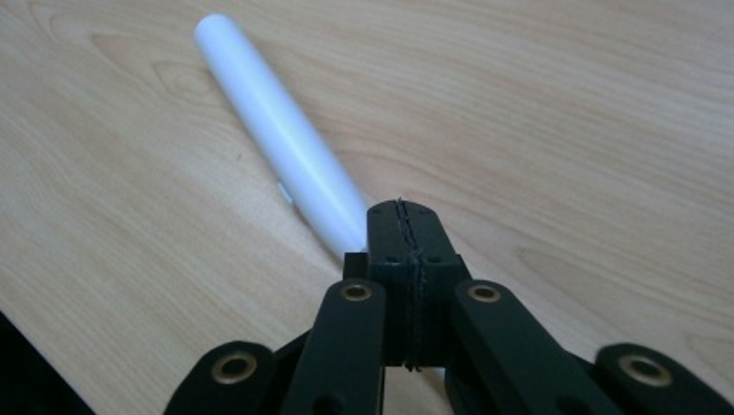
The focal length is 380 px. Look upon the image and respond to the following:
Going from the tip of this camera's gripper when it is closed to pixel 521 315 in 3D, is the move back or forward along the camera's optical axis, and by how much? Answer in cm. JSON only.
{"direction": "back", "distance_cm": 4.9}

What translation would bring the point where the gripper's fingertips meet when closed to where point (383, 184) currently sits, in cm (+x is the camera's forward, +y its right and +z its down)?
(5.2, -0.1, -1.7)

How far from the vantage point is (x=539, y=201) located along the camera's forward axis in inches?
6.05

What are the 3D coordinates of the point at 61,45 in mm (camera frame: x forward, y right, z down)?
(231, -189, -100)

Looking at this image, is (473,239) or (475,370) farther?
(473,239)

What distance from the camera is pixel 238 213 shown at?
166 millimetres

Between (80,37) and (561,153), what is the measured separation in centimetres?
28.5

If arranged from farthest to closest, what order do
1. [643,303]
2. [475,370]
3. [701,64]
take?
[701,64] → [643,303] → [475,370]

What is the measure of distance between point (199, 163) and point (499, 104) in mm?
145

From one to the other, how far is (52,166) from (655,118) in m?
0.287

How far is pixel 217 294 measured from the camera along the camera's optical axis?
0.493 feet

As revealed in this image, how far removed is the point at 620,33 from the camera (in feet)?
0.619

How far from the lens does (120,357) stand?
0.143 m

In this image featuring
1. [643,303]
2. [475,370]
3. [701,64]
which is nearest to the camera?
[475,370]

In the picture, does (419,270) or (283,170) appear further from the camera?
(283,170)

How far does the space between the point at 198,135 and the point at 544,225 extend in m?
0.165

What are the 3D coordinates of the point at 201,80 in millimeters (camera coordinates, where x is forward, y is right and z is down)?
(205, -90, -69)

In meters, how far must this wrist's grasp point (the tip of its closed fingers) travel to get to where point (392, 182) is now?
0.055

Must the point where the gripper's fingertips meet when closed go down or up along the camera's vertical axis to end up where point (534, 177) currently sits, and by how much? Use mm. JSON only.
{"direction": "up", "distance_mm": 19}

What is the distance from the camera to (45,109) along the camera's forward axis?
0.680ft

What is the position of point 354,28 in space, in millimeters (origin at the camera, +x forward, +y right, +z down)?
(211, -7, -100)

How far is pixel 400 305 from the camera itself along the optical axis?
7.7 centimetres

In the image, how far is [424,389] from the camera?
12.6 cm

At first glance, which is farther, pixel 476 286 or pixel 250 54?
pixel 250 54

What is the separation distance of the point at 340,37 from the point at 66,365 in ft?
0.644

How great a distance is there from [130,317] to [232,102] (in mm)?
101

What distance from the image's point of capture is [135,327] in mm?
147
